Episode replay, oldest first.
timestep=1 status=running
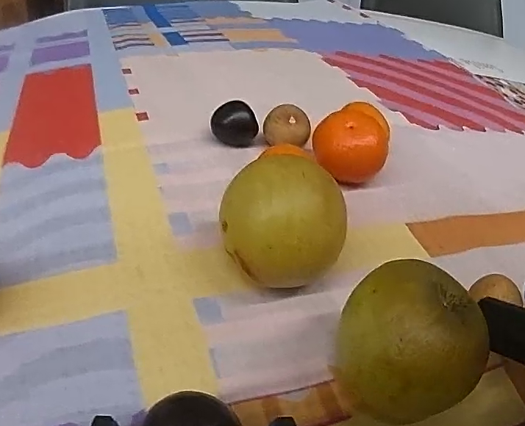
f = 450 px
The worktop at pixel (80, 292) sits 6.4 in from the camera.
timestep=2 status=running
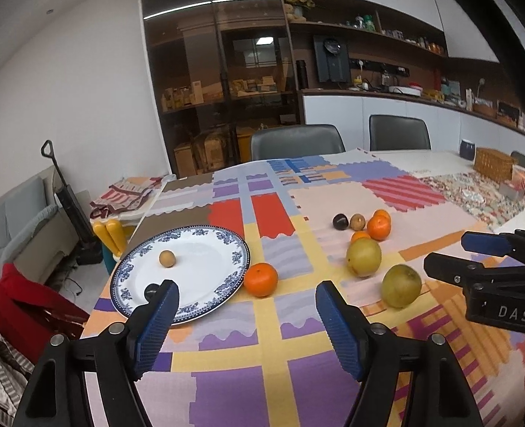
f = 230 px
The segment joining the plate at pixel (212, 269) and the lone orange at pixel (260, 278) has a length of 3.6 in.
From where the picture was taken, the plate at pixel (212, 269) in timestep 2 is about 12.2 in away.
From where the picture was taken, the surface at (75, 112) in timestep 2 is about 47.3 in away.
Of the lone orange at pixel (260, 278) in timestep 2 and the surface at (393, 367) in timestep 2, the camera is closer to the surface at (393, 367) in timestep 2.
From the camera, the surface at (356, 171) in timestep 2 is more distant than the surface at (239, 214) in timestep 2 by 6.2 in.
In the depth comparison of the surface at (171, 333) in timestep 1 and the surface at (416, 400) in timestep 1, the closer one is the surface at (416, 400) in timestep 1.
